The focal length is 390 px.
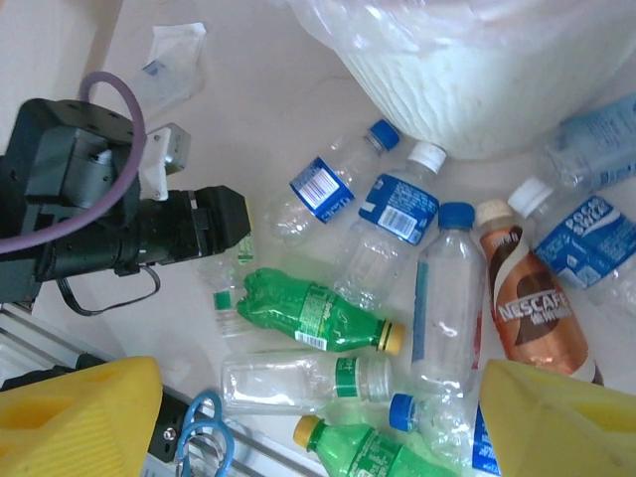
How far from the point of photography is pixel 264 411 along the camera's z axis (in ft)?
1.199

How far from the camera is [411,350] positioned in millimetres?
372

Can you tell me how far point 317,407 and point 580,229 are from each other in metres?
0.264

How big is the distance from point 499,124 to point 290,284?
0.224m

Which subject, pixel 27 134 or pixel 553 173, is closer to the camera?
pixel 27 134

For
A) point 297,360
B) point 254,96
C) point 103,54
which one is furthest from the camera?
point 103,54

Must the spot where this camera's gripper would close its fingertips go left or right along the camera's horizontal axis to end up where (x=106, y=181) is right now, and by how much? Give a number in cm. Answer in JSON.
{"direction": "left", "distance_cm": 13.8}

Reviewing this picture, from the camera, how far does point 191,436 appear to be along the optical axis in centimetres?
43.0

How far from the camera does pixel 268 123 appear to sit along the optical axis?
1.575 feet

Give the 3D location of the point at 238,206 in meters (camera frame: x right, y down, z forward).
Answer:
(-0.076, -0.031, 0.379)

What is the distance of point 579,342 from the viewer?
281 millimetres

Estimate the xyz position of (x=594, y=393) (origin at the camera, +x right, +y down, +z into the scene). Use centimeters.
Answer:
(5.3, 2.9, 7.3)

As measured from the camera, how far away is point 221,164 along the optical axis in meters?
0.500

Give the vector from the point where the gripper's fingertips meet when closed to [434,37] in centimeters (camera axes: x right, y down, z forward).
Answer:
(4.8, -11.7, 6.7)

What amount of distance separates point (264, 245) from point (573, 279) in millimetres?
304

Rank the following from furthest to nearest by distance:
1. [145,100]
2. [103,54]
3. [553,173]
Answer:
1. [103,54]
2. [145,100]
3. [553,173]

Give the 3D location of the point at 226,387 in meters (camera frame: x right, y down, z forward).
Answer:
(-0.087, 0.144, 0.377)

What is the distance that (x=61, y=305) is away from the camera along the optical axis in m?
0.585

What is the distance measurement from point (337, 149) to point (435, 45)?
223 millimetres

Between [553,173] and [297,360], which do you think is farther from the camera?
[297,360]

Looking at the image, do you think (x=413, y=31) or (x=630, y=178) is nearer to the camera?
(x=413, y=31)

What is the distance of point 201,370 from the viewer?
468 mm

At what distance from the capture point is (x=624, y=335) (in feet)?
1.021

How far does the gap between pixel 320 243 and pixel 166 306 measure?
0.746ft

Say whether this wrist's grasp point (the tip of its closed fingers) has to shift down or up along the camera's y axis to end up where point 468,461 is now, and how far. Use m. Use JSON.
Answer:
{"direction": "down", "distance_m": 0.138}

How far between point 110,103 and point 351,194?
1.475ft

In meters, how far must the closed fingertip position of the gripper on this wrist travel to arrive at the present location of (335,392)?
0.288
